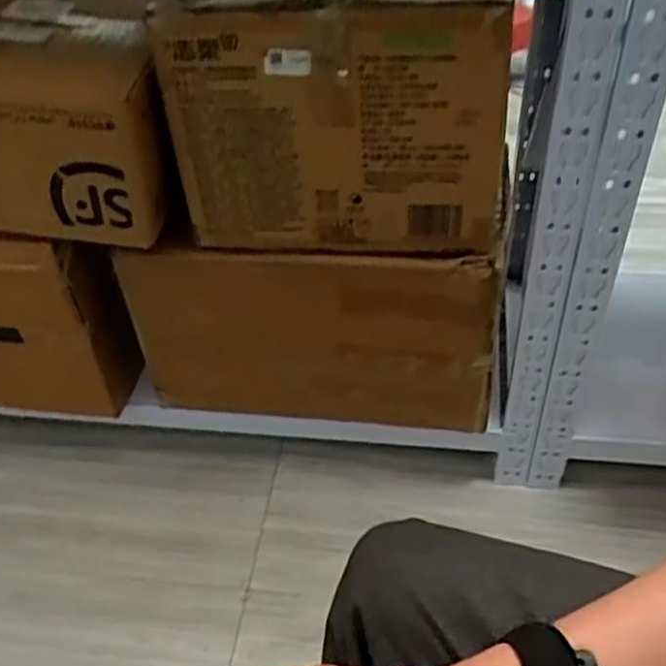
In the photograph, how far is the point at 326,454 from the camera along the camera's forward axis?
1259mm

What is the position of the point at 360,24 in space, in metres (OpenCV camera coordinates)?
(0.026, -0.295, 0.741)

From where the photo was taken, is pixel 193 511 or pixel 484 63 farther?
pixel 193 511

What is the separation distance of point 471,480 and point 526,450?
0.113 metres

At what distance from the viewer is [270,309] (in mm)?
1004

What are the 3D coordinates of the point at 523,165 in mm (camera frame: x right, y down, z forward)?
(301, -264, 1211)

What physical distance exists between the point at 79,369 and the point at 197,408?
0.611 ft

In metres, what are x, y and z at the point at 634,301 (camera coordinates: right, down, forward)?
(0.592, -0.060, 1.500)

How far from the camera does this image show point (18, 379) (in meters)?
1.148

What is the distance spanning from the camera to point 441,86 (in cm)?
77.3

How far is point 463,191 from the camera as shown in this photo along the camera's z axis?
2.864ft

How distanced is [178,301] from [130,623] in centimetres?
46.9

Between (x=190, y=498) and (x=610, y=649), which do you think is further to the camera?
(x=190, y=498)

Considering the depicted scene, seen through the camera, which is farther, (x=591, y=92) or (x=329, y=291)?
(x=329, y=291)

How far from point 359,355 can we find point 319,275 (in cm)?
13.6

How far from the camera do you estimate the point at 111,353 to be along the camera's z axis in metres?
1.113

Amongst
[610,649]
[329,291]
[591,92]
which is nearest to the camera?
[610,649]

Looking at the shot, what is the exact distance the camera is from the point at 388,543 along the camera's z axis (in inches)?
23.88

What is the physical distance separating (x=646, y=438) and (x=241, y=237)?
0.651m

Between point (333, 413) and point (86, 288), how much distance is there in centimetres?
39.3

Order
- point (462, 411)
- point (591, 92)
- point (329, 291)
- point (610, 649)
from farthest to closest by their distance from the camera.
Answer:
1. point (462, 411)
2. point (329, 291)
3. point (591, 92)
4. point (610, 649)

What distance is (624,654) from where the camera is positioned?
1.224 ft

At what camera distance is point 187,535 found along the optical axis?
121.1cm
